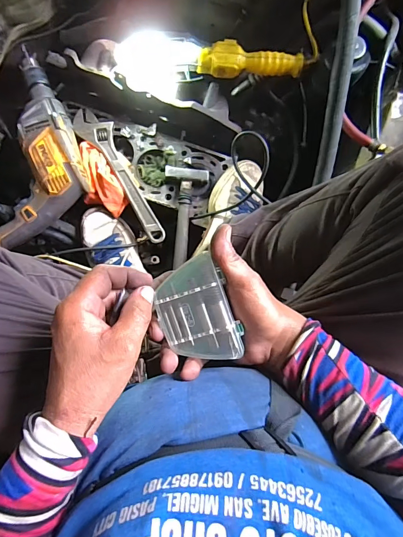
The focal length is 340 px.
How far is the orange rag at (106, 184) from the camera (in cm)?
63.8
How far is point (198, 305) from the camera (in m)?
0.316
